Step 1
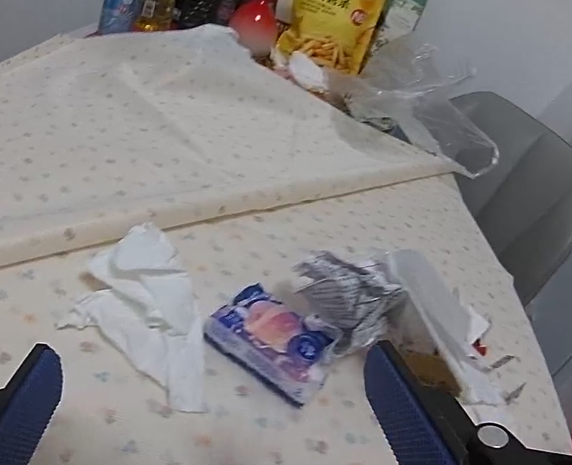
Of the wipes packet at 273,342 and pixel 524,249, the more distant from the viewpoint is pixel 524,249.
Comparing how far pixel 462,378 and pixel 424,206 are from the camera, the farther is pixel 424,206.
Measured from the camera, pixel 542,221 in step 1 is 774 mm away.
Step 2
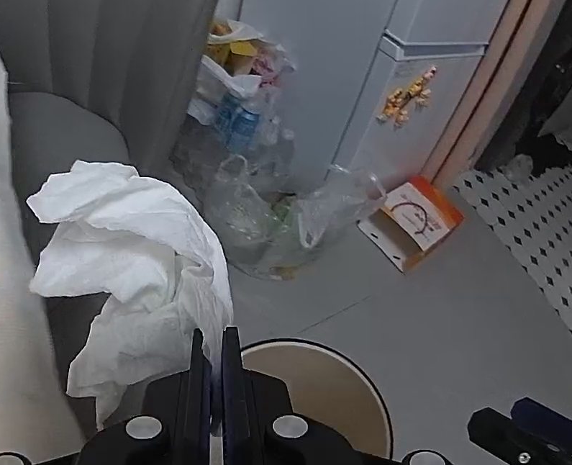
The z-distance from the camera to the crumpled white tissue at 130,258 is 133 mm.
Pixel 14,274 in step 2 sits 155 mm from the camera.
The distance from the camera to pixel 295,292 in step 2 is 1088 mm.
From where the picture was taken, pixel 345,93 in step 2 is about 985 mm away.
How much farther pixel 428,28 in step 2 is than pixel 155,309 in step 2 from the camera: 698 mm.
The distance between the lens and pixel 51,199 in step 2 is 130 mm.
